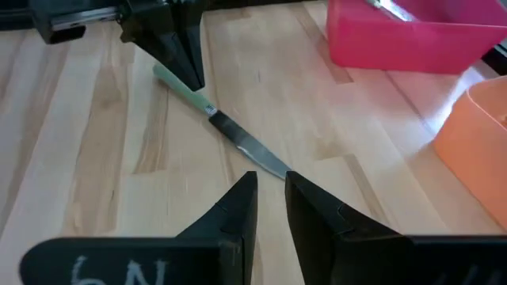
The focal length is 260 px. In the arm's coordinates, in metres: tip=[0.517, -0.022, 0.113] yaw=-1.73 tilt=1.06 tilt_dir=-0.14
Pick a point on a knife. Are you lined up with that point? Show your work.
Knife: pixel (256, 151)
Where the gripper would land if it went straight down: (268, 259)
Offset right in the image ≈ -0.008 m
Offset up in the image ≈ 0.095 m
Image right, in the arm's axes = (cos(yaw), sin(yaw)) = (cos(-1.73), sin(-1.73)) = (-0.159, -0.987)
Image up, in the arm's axes = (-sin(yaw), cos(yaw)) = (0.987, -0.159)
Move = offset right × image right + offset up × image up = -0.008 × (-0.159, -0.987) + 0.095 × (0.987, -0.159) = (0.095, -0.007) m
Target = tip + move = (0.517, -0.022) + (0.095, -0.007) = (0.612, -0.029) m
Length of the move = √(0.095² + (-0.007)²) = 0.095 m
Lined up (within 0.02 m)? 0.095 ≥ 0.02, so no
